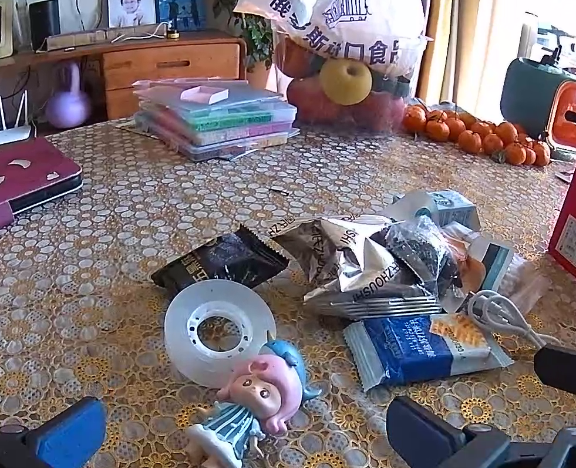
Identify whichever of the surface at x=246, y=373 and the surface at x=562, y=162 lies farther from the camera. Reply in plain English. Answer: The surface at x=562, y=162 sits farther back.
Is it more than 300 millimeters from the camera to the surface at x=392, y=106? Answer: yes
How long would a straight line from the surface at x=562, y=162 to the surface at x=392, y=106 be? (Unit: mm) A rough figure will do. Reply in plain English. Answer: roughly 331 millimeters
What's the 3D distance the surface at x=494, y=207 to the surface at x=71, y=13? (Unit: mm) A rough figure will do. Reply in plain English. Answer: That's roughly 1795 millimeters.
